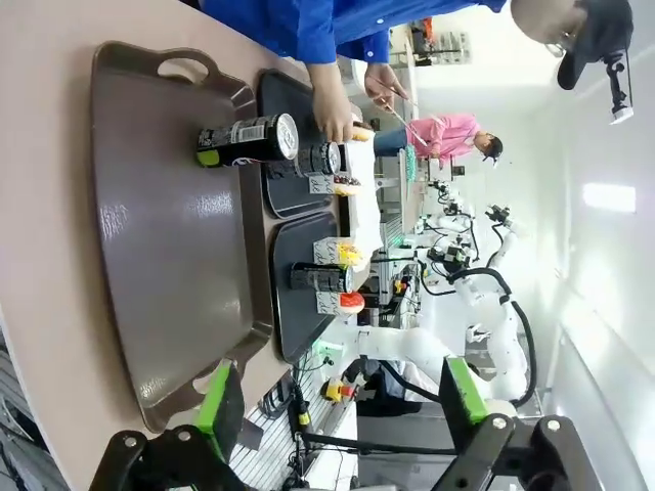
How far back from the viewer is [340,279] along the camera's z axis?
0.680m

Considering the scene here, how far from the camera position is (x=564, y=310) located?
134.11 inches

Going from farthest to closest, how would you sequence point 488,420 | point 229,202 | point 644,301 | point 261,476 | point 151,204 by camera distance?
1. point 644,301
2. point 261,476
3. point 229,202
4. point 151,204
5. point 488,420

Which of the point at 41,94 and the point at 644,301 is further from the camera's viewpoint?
the point at 644,301

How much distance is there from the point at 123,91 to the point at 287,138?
185 mm

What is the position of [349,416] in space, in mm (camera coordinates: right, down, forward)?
(90, 677, 1411)

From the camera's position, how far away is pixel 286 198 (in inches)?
26.46

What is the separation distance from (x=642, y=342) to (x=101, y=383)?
299.3cm

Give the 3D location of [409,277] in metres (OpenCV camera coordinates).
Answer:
(0.691, 0.225, 3.056)

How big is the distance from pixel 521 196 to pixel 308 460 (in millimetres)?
4341

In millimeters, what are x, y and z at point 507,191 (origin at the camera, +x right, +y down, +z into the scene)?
(2323, -764, 4384)

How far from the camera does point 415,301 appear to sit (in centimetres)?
303.2

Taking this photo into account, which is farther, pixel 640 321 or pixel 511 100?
pixel 511 100

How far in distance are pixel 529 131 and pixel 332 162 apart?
178.72 inches

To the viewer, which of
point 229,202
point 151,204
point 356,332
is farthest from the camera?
point 356,332

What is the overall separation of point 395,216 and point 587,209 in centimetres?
195.2

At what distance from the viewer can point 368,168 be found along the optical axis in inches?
41.80

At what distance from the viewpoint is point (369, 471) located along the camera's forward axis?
11.394ft

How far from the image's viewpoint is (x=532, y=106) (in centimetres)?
392.5

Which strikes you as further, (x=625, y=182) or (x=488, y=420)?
(x=625, y=182)

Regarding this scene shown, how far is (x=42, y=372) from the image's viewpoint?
228mm

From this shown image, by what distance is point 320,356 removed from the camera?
48.70 inches

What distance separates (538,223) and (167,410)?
195.29 inches
